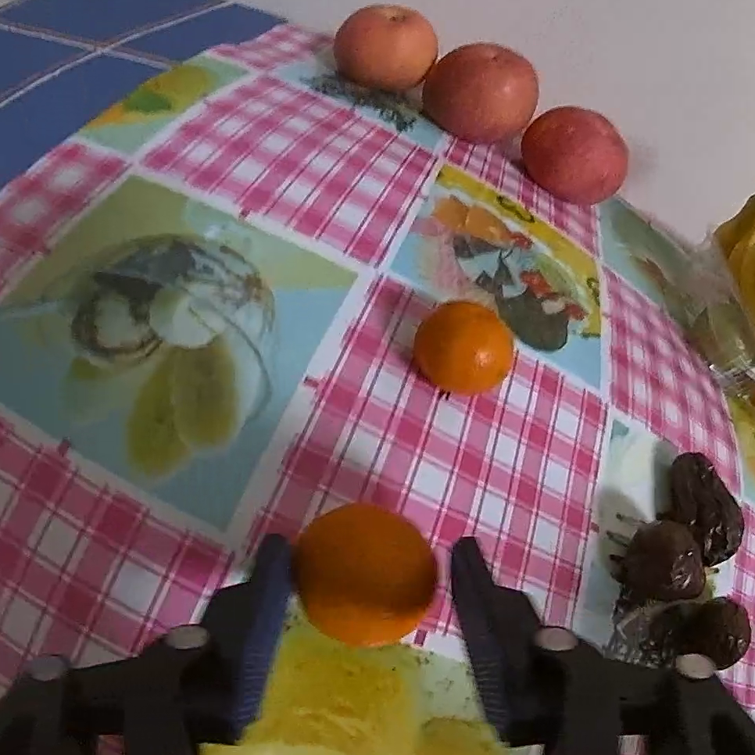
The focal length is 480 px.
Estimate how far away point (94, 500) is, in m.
0.120
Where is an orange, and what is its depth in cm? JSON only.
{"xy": [464, 348], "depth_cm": 15.7}
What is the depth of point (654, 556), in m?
0.156
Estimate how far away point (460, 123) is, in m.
0.266
